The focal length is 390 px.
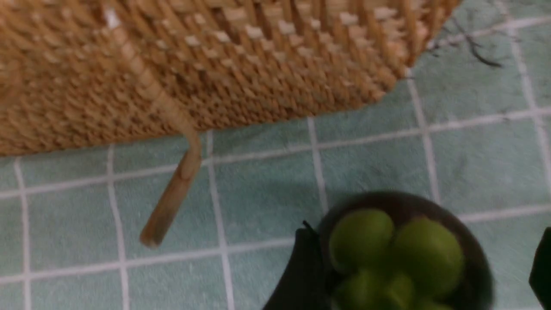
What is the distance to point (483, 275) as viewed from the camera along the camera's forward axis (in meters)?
0.12

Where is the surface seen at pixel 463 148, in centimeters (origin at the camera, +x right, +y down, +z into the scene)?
(8.5, -0.5, 18.0)

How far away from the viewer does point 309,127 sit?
18.5 cm

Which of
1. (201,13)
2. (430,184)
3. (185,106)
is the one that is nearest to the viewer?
(201,13)

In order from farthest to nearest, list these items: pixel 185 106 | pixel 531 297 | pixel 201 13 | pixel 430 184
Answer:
pixel 430 184, pixel 185 106, pixel 531 297, pixel 201 13

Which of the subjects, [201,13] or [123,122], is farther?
[123,122]

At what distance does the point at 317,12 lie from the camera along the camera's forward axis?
8.7cm

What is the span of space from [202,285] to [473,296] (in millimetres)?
111

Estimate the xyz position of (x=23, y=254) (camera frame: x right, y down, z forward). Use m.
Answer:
(-0.118, 0.044, 0.181)

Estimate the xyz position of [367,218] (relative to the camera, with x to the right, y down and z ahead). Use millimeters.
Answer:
(25, 17, 111)

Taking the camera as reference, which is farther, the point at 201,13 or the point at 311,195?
the point at 311,195

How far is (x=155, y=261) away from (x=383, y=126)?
0.12 m

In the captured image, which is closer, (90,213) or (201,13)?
(201,13)

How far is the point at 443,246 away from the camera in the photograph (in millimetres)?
102

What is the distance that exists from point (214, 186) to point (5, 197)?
10.1 cm

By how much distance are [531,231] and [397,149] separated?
67mm

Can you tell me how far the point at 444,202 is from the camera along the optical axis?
0.18m

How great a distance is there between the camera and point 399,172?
17.9 cm

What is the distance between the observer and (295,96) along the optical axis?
143 mm

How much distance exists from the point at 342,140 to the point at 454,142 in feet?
0.17

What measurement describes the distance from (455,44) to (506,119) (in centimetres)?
4.3

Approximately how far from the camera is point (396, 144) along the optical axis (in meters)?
0.18

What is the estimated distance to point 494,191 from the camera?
0.17 meters
